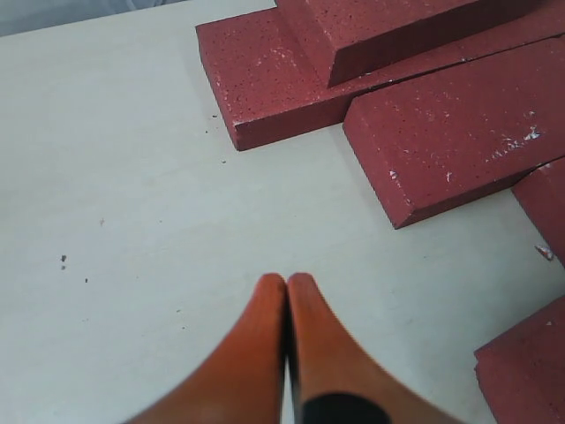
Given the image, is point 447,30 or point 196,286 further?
point 447,30

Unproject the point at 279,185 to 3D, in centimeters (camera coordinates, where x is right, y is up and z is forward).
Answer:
(-0.2, 0.7, 40.8)

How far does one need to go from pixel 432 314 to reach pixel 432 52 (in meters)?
0.244

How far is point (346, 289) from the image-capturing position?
0.372 metres

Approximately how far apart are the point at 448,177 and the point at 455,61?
127mm

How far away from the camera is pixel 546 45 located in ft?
1.415

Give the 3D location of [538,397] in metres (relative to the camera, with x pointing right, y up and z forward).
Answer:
(0.177, -0.141, 0.301)

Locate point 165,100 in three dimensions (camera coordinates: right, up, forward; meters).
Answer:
(-0.116, 0.092, 0.437)

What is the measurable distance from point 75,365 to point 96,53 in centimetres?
30.2

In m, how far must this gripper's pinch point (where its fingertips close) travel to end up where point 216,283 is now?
0.257

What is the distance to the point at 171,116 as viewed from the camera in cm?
43.0

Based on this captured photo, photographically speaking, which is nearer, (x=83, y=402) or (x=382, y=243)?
(x=83, y=402)

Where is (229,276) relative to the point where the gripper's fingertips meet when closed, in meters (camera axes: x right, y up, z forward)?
(-0.046, -0.040, 0.250)

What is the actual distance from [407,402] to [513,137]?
38.1 cm

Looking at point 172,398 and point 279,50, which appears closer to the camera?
point 172,398

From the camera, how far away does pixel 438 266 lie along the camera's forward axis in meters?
0.386

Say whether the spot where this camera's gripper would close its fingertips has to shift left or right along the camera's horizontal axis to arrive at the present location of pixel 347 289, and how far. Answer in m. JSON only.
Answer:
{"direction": "right", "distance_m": 0.055}

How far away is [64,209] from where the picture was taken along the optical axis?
383mm

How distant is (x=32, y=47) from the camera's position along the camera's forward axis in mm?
452

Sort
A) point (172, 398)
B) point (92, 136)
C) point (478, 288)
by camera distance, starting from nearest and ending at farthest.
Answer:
1. point (172, 398)
2. point (478, 288)
3. point (92, 136)

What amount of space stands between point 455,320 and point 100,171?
0.338 m

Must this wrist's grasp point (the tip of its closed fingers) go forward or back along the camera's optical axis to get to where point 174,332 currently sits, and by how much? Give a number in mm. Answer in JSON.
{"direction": "forward", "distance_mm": 229}

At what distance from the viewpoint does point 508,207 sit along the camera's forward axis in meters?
0.415

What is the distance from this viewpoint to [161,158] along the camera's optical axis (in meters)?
0.410

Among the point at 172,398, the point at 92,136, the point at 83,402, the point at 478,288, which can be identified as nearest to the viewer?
the point at 172,398

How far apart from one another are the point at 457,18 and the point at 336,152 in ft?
0.522

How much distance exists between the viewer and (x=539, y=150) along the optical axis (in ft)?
1.251
